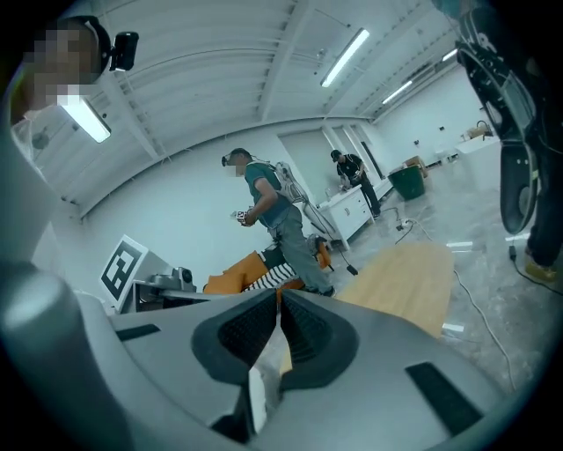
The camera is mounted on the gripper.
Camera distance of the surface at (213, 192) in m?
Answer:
1.93 m
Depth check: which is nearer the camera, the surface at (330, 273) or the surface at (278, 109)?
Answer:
the surface at (330, 273)
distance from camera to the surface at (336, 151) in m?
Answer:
2.31 m
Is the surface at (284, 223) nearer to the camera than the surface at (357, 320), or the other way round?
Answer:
the surface at (357, 320)
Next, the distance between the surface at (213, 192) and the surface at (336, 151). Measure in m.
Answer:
2.39 m
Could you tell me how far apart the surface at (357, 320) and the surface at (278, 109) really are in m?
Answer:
3.20 m
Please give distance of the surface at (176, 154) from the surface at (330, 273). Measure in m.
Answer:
3.09 m
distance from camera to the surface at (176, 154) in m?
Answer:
1.78 m
